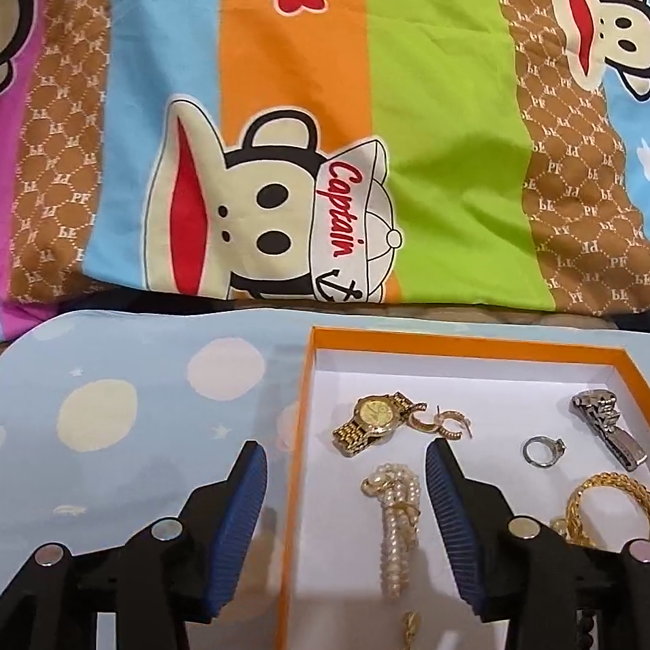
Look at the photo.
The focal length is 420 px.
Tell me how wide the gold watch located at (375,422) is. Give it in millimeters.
Best guess: 22 mm.
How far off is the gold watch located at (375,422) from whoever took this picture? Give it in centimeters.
Close to 20.1 cm.
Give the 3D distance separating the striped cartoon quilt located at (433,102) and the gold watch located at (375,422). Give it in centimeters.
~28.0 cm
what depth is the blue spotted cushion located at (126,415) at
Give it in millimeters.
I'd say 206 mm.
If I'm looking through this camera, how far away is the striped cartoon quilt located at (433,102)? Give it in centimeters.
Estimated at 31.7 cm.
